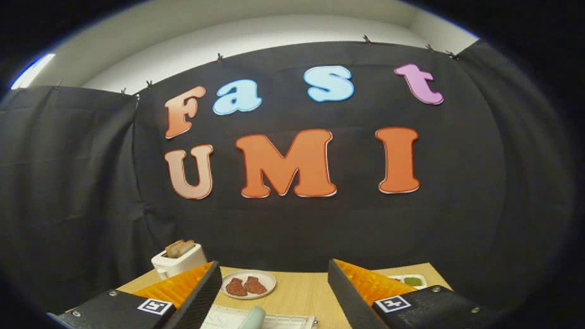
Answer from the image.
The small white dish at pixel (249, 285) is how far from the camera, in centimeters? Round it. ~58 centimeters
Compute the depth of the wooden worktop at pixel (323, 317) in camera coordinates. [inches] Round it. ~17 inches
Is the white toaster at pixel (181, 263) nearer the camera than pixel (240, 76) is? yep
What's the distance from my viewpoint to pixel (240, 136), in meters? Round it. ~0.73 meters
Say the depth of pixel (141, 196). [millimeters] ~841 millimeters
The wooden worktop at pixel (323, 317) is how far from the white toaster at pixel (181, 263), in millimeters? ~477 millimeters
